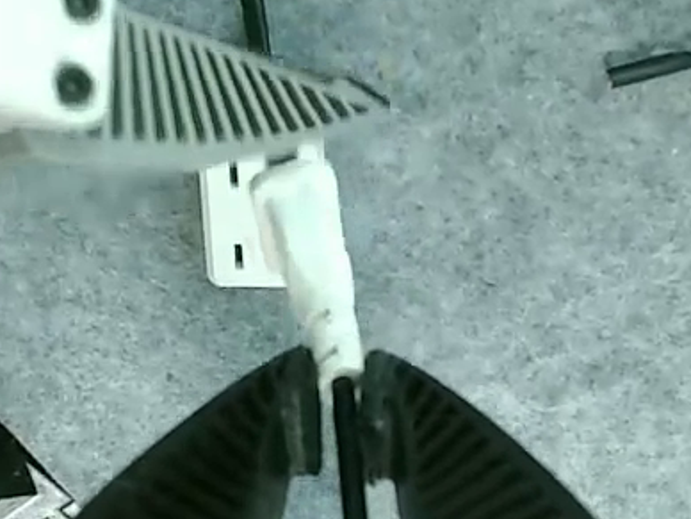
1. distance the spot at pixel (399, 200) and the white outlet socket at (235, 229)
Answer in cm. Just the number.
4.4
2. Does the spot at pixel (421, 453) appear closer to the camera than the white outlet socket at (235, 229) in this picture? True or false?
True
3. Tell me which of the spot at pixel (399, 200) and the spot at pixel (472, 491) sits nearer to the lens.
spot at pixel (472, 491)
